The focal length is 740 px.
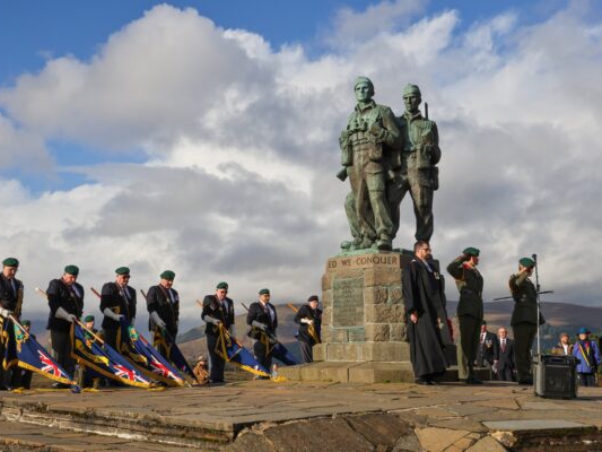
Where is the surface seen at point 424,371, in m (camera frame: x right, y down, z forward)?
(1.59, 1.87, 9.57)

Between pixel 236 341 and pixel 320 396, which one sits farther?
pixel 236 341

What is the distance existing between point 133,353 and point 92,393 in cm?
168

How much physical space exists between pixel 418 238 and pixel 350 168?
1.68 m

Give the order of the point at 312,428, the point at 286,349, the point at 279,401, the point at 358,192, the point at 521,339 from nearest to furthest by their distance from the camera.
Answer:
the point at 312,428 < the point at 279,401 < the point at 521,339 < the point at 358,192 < the point at 286,349

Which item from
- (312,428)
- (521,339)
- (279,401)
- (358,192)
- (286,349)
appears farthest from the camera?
(286,349)

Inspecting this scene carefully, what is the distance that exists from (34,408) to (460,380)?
586 cm

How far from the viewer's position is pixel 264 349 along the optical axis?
48.9 ft

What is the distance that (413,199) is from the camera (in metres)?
12.7

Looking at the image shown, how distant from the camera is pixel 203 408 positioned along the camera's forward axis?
6743 mm

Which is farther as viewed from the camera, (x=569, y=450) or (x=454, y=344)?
(x=454, y=344)

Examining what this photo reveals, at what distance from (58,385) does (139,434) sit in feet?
17.2

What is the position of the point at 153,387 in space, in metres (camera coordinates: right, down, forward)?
(-2.09, 2.28, 10.44)

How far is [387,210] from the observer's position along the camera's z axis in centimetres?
1242

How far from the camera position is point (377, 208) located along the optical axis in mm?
12282

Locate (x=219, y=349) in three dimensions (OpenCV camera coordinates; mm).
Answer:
(-1492, 2268, 13554)

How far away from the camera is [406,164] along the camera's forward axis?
12619 mm

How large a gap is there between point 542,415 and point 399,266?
5.40 m

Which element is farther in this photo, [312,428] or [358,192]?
[358,192]

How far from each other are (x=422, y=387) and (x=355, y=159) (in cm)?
449

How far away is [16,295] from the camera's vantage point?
11.1m

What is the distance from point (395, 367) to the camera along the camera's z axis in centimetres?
1071

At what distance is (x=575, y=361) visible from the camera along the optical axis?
26.0 ft
